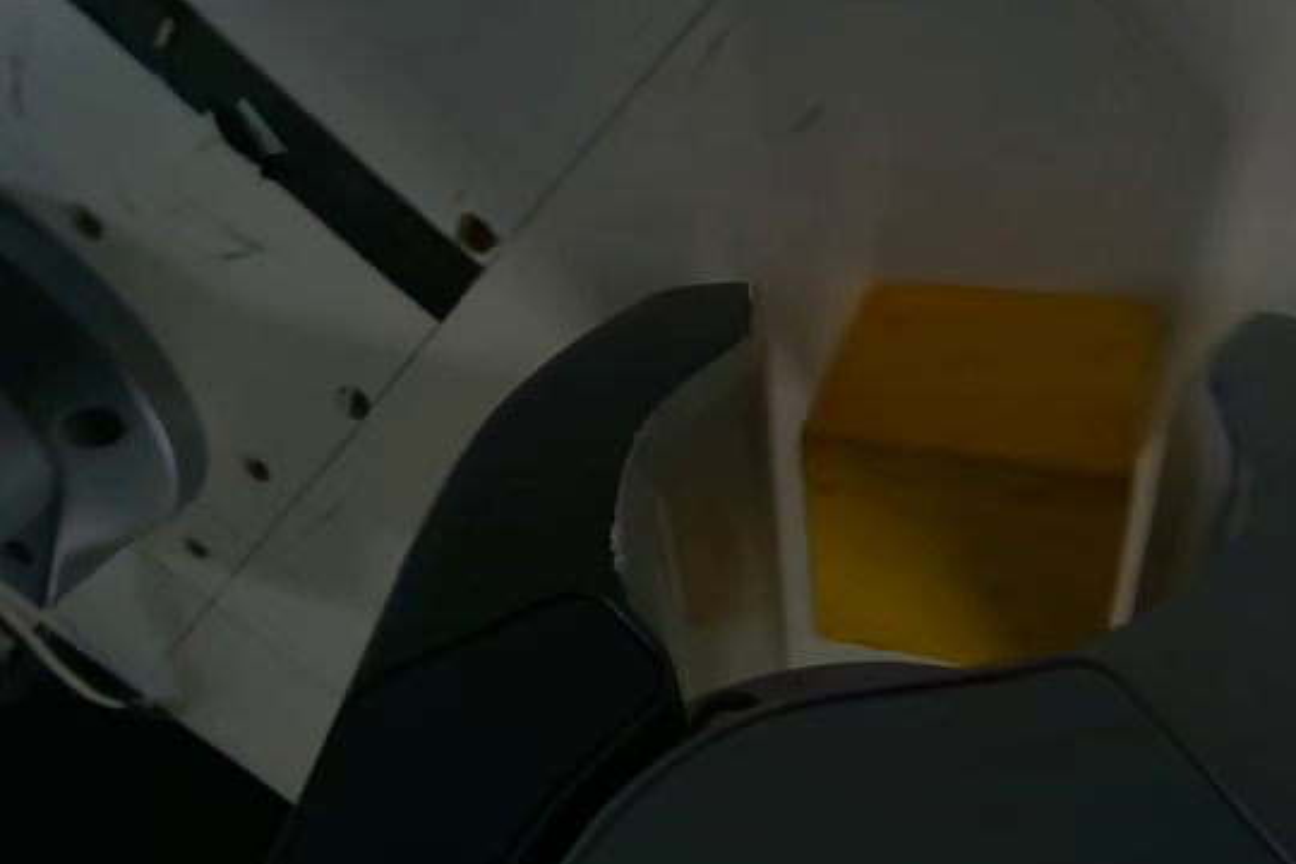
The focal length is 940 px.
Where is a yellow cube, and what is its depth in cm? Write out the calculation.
Pixel: (978, 416)
Edge pixels: (806, 463), (1129, 487)
Apparent size = sqrt((1129 - 806)^2 + (487 - 463)^2) = 324 px
Real size ≈ 3.7 cm
Distance from the camera = focal length * real size / apparent size = 940 * 3.7 / 324 = 10.7 cm
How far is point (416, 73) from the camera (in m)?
0.153
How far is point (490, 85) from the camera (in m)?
0.150
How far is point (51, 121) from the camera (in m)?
0.189
